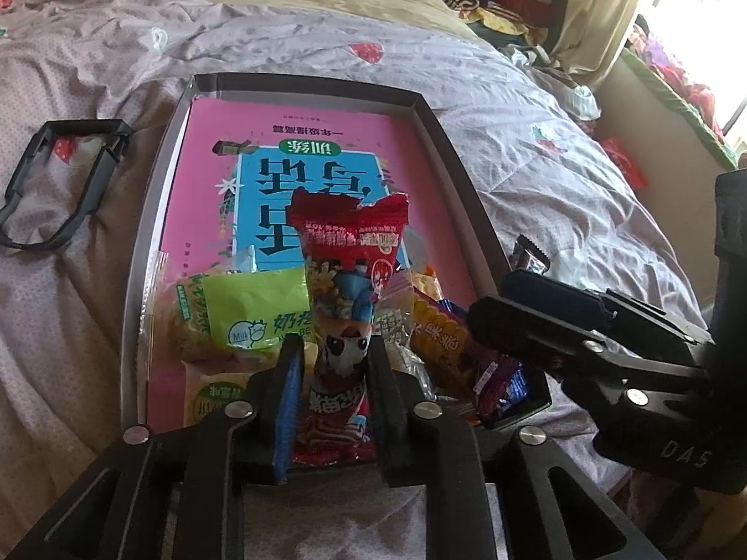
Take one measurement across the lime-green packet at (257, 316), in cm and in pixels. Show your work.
Real size ≈ 3.6 cm
Edge pixels: (254, 272), (260, 349)
Size in pixels = √((260 − 254)² + (349 − 272)²) = 77 px
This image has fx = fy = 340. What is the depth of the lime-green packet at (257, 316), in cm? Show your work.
Depth = focal length × real size ÷ size in pixels = 340 × 3.6 ÷ 77 = 15.9 cm
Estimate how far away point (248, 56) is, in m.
0.36
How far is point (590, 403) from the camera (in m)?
0.08
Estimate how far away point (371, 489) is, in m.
0.15
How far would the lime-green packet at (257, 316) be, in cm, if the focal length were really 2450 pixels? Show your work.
Depth = focal length × real size ÷ size in pixels = 2450 × 3.6 ÷ 77 = 114.5 cm
